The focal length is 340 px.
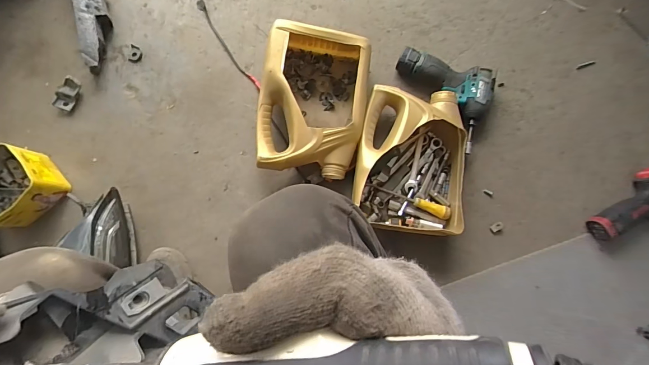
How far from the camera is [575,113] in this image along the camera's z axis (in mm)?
755

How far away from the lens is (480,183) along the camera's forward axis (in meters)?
0.731

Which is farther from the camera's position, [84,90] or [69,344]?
[84,90]

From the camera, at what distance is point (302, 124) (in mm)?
640

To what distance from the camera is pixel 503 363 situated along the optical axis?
0.288 ft

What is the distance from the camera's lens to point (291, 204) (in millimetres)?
268

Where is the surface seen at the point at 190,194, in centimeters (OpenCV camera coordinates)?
(-28.5, 2.6, 71.8)

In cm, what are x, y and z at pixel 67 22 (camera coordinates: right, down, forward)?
(-57.9, -36.2, 76.3)

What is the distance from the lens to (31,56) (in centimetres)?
75.1

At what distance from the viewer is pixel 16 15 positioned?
2.507 ft

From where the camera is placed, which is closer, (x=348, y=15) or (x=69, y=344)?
(x=69, y=344)

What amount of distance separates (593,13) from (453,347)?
1.027 meters

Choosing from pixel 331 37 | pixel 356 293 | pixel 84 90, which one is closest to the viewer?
pixel 356 293

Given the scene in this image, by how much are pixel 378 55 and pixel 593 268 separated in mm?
665

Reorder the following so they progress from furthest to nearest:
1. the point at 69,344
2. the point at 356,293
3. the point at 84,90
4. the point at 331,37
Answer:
the point at 84,90 > the point at 331,37 > the point at 69,344 > the point at 356,293

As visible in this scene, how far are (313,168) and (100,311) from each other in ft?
1.744

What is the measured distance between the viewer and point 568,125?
0.759 meters

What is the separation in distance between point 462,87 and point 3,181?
969 millimetres

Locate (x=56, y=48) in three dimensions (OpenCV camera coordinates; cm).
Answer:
(-60.0, -30.1, 75.9)

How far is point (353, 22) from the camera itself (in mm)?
784

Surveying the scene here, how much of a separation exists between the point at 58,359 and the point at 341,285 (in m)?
0.188

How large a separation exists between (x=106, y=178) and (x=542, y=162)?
937 mm

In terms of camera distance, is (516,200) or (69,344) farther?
(516,200)
